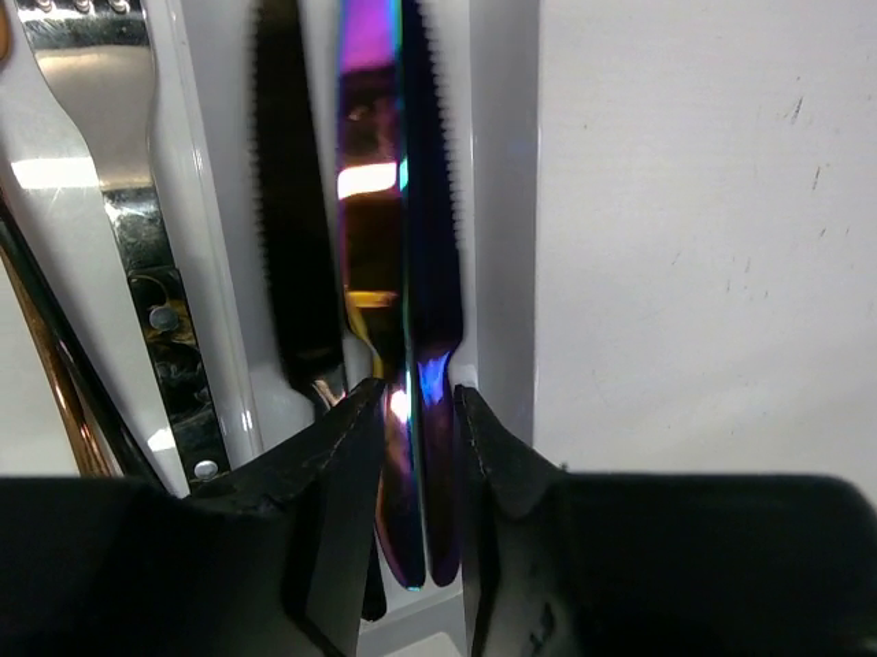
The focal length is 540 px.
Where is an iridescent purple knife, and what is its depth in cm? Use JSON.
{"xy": [372, 178], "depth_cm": 15.0}
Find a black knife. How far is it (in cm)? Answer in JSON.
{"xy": [292, 248], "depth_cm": 14.9}
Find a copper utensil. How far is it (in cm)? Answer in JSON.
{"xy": [59, 394], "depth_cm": 13.5}
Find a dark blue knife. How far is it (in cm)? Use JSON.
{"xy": [429, 274], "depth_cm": 16.3}
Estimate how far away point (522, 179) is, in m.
0.178
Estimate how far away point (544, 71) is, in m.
0.172
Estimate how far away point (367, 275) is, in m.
0.157
